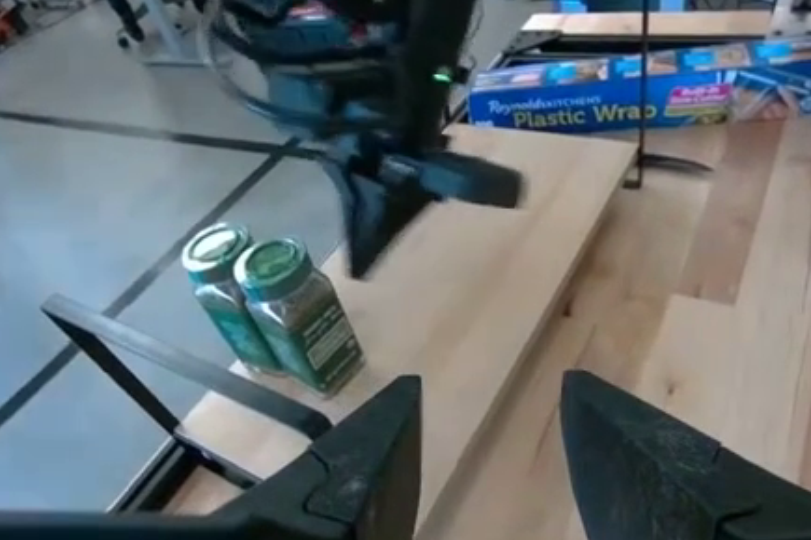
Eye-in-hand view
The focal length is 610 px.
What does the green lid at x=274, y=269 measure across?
4.1 cm
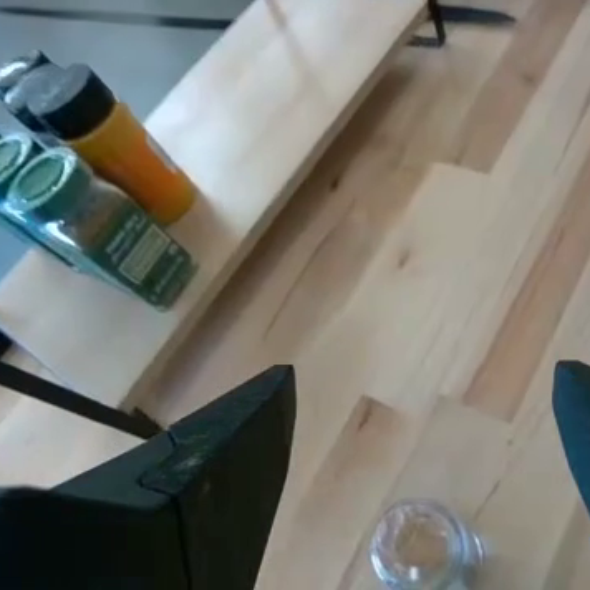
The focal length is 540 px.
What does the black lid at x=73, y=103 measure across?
4.2 cm
